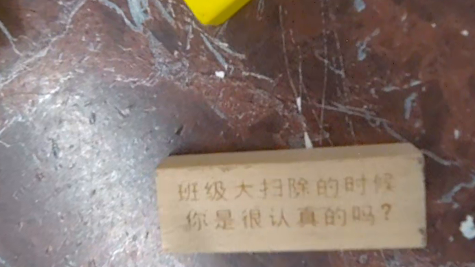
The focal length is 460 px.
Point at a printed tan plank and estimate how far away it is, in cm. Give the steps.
Position in the image: (290, 198)
Edges: (156, 204), (425, 195)
Size in pixels = √((425 - 156)² + (204 - 195)²) = 269 px
Real size ≈ 7.6 cm
Distance from the camera = focal length · real size / size in pixels = 460 · 7.6 / 269 = 13.0 cm
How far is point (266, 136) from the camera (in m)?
0.145
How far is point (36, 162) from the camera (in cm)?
15.6
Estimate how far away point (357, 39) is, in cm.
13.8
